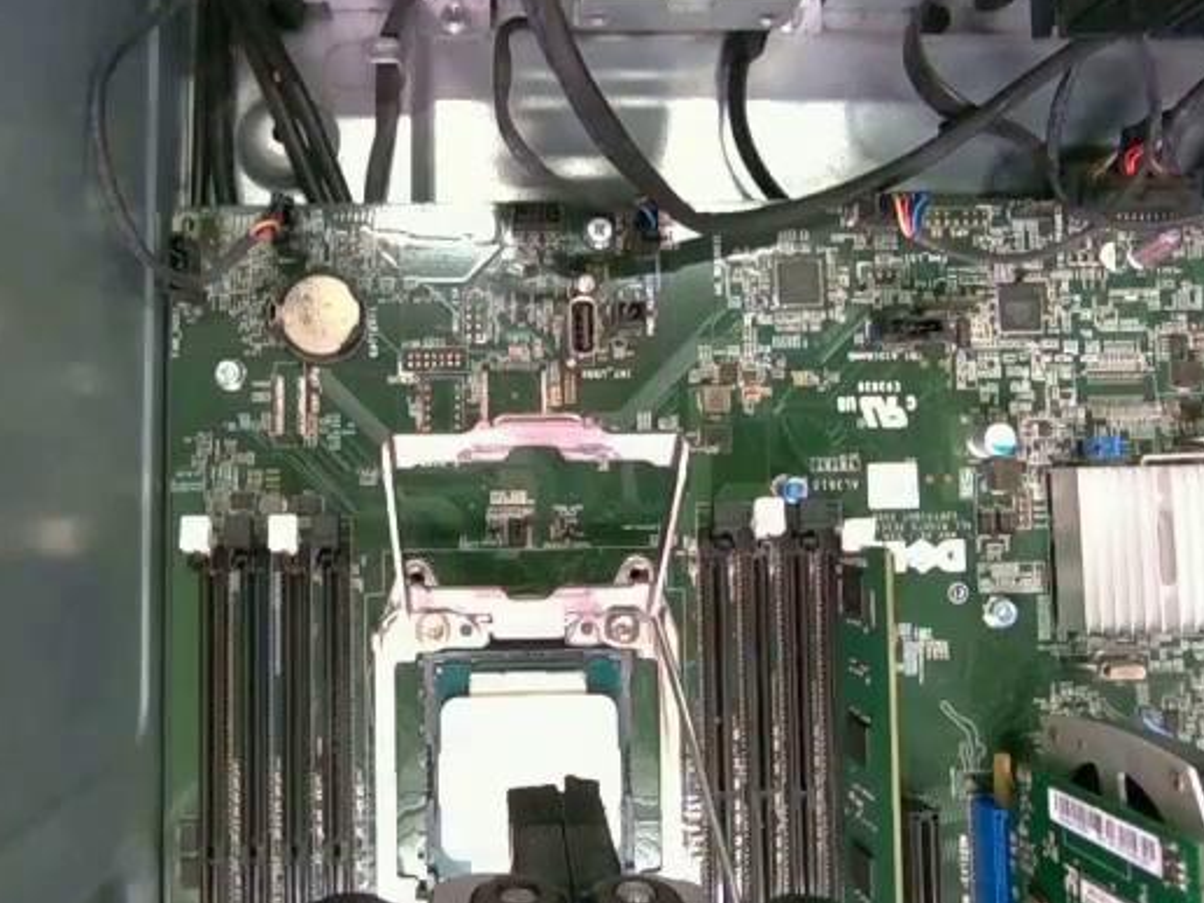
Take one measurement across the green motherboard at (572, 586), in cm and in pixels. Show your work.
Real size ≈ 22.5 cm
Endpoints: (169, 586), (1058, 586)
Size in pixels = 1058 − 169 = 889 px
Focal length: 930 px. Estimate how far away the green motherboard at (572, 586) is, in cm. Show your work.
Depth = focal length × real size ÷ size in pixels = 930 × 22.5 ÷ 889 = 23.5 cm
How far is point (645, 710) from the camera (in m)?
0.23
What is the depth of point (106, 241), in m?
0.21
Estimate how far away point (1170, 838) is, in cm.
16.8
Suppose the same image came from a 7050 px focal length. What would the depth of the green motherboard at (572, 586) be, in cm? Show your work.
Depth = focal length × real size ÷ size in pixels = 7050 × 22.5 ÷ 889 = 178.4 cm
